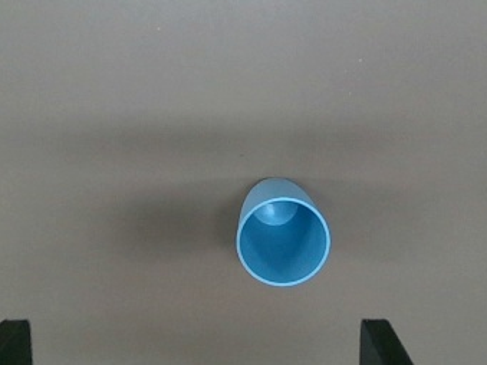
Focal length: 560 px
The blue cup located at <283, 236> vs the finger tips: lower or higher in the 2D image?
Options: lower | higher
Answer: higher
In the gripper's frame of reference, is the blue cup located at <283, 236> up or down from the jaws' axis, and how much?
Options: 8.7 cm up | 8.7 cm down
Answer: 8.7 cm down
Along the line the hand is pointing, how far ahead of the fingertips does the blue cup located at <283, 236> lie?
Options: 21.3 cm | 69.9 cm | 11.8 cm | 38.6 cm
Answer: 38.6 cm
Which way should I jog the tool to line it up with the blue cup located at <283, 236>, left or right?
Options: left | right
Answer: right
